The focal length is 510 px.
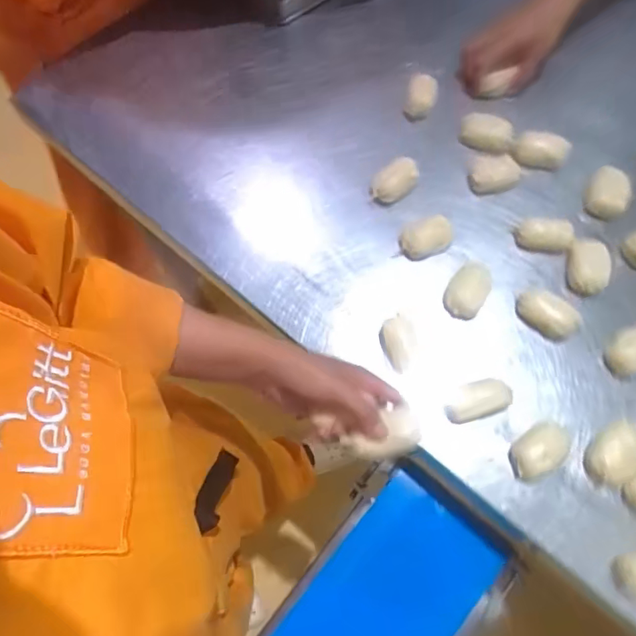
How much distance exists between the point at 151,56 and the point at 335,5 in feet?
0.981

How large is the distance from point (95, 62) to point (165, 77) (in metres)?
0.141

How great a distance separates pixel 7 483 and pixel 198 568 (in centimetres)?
11.8

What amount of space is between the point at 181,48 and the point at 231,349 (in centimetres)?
56.3

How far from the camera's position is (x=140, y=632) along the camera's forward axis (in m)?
0.204

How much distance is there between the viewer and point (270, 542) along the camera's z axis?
4.275 ft

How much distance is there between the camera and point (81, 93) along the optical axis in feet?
2.742

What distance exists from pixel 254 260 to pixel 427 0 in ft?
1.625

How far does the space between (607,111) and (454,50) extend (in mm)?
273

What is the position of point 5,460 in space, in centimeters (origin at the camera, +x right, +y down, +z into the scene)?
(-10.7, 4.9, 17.4)

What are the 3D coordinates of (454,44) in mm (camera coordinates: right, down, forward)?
(220, -441, 817)

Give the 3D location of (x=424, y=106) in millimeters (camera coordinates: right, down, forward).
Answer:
(144, -288, 689)

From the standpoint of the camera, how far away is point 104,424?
21.6cm

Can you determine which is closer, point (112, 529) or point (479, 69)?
point (112, 529)

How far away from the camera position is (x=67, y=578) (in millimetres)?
181

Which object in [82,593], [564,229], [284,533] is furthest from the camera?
[284,533]

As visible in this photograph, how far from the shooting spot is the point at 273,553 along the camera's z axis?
129.5cm

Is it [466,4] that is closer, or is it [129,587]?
[129,587]

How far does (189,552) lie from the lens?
0.811 ft

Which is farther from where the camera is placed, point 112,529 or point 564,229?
point 564,229

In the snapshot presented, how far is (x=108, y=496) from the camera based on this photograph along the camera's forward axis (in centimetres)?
20.2

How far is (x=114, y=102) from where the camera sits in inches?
32.23

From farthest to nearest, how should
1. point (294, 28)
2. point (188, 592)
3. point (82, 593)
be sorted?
point (294, 28), point (188, 592), point (82, 593)
